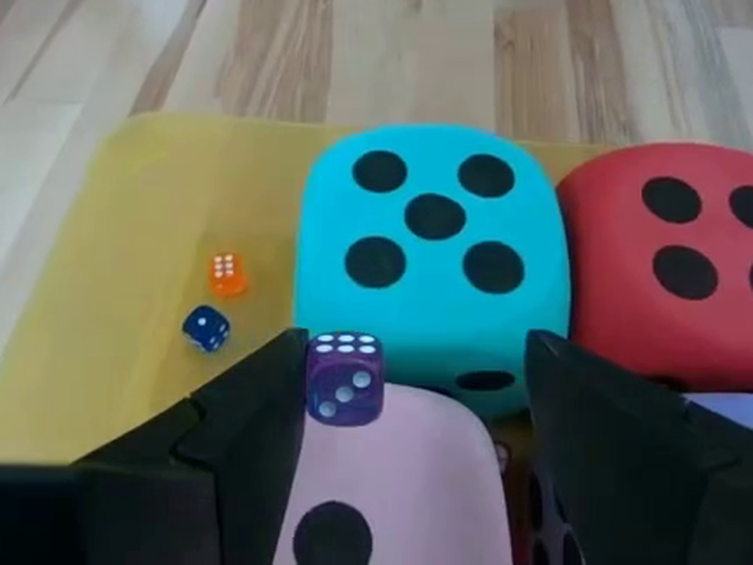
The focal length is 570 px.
### Where does the pink die located at x=381, y=487 lie vertically with respect to the gripper's line of approach, according to the wrist camera?
down: 37 millimeters

### How far apart sideways are the gripper tips and the pink die located at x=381, y=487, and in what direction?
left: 7 millimeters

